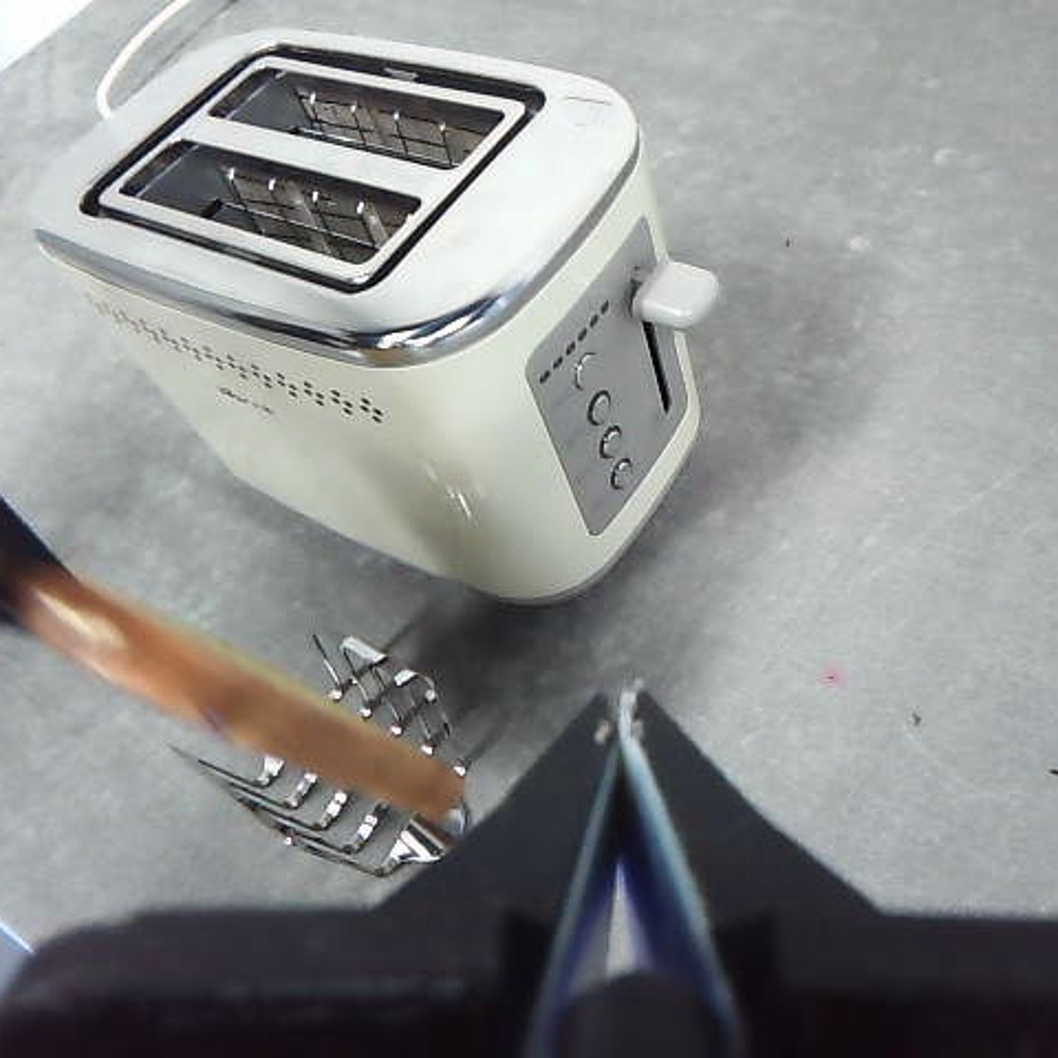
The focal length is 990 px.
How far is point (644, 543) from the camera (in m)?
0.466
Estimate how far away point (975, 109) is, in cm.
59.6
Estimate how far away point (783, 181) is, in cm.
59.5
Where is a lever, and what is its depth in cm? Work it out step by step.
Pixel: (675, 292)
Opposite edges: (640, 284), (711, 308)
Size in pixels = √((711 - 640)² + (308 - 284)²) = 75 px
Physical size ≈ 2.8 cm
Depth = focal length × physical size / size in pixels = 990 × 2.8 / 75 = 37.0 cm
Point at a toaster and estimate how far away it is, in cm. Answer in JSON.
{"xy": [406, 333], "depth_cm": 31.5}
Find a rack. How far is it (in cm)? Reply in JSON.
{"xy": [369, 829], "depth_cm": 41.1}
